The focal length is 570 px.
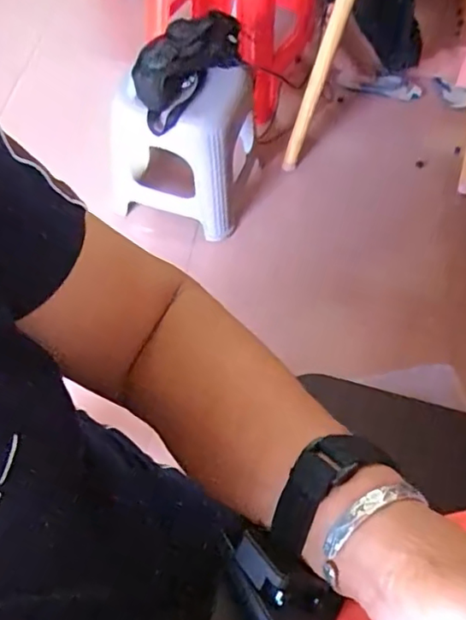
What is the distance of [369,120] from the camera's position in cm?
162.8

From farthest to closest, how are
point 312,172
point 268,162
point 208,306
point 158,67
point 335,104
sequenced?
1. point 312,172
2. point 335,104
3. point 268,162
4. point 158,67
5. point 208,306

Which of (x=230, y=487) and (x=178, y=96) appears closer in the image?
(x=230, y=487)

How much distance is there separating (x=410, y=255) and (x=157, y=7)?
3.298 ft

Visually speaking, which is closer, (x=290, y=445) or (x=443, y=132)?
(x=290, y=445)

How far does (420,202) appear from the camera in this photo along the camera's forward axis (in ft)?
5.425

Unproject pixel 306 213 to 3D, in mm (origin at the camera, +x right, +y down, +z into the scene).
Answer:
(242, -315, 1886)

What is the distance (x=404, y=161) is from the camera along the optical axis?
1.624 m

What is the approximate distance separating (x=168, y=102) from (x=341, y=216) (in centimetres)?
83.8

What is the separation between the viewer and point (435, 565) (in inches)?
7.93

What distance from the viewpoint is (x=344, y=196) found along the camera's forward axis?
1787 mm

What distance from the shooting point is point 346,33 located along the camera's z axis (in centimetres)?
162.1

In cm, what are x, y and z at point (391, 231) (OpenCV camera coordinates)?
(48.7, -24.0, 176.3)

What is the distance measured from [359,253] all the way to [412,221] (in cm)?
20.9

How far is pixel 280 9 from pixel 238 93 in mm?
530

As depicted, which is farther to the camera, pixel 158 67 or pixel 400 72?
pixel 400 72

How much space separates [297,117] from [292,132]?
38 millimetres

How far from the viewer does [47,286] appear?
28.9cm

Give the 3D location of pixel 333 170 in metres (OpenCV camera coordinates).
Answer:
(0.309, -0.427, 1.760)

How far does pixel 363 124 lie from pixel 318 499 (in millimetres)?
1559

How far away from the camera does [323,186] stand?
1807 millimetres

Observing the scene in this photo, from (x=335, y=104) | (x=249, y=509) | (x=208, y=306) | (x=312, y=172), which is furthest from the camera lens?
(x=312, y=172)

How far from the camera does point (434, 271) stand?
1.728 meters
